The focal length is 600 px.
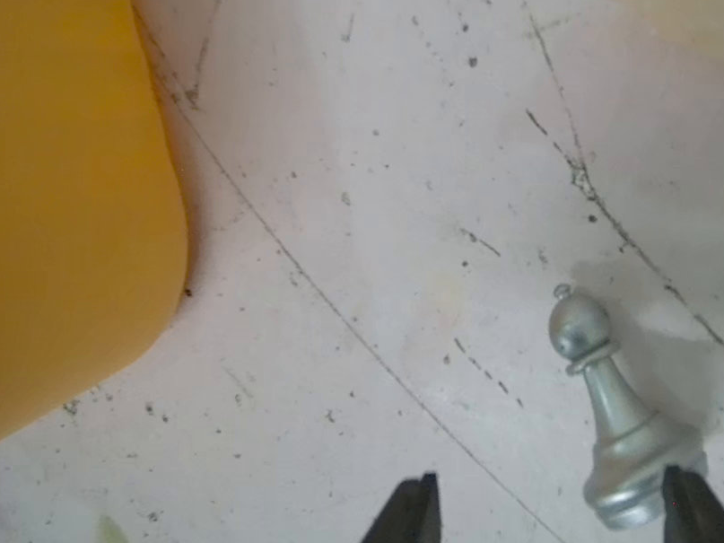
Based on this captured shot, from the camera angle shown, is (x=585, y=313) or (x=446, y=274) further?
(x=446, y=274)

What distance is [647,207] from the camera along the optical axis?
4.44 inches

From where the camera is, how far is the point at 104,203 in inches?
6.25

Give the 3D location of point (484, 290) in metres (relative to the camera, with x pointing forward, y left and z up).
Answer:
(0.140, -0.029, -0.004)

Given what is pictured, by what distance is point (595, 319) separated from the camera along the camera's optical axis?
120mm

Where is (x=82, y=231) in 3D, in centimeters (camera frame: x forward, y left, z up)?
(15.4, 5.7, 1.0)

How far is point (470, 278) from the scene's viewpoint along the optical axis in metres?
0.14

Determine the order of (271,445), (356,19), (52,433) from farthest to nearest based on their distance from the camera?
(52,433) > (271,445) > (356,19)

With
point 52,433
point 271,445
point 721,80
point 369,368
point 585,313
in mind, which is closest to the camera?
point 721,80

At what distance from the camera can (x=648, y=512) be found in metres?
0.11

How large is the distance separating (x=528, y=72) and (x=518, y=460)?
8.5cm

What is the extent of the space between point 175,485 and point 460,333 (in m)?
0.12

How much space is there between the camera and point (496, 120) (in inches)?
5.02

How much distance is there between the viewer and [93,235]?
157mm

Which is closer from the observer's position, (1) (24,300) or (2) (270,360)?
(1) (24,300)

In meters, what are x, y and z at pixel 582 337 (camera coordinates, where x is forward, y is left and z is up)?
(0.120, -0.045, -0.013)

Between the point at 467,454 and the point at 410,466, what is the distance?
0.02 m

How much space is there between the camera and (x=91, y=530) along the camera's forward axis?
253 mm

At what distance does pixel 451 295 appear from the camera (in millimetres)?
146

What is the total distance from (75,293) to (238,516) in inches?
3.42

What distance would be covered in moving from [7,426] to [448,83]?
0.367 feet

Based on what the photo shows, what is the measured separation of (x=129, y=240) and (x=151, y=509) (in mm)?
101

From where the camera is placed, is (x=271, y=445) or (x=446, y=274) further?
(x=271, y=445)
